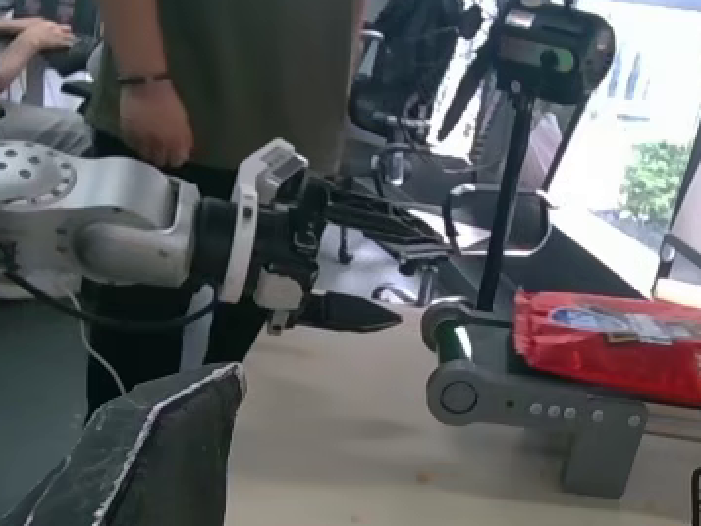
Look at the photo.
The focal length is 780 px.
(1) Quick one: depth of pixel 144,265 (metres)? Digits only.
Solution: 0.430
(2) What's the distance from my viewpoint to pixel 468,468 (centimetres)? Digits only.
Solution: 48.3
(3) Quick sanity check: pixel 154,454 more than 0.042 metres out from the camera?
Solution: yes
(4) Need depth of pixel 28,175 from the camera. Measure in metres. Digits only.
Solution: 0.416
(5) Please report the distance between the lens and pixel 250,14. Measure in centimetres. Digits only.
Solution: 95.8
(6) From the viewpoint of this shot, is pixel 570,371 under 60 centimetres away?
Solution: yes
